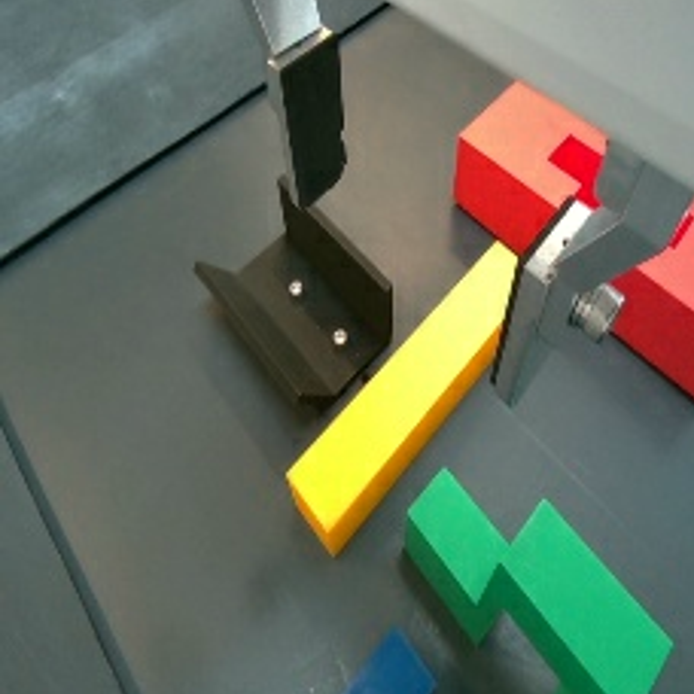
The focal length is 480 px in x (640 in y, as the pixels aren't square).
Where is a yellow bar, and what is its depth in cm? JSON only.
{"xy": [348, 473], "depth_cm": 27.5}
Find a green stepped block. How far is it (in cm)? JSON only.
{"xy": [604, 649], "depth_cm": 17.7}
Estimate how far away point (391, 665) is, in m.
0.24
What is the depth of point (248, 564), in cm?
29.0
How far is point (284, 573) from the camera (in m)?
0.29
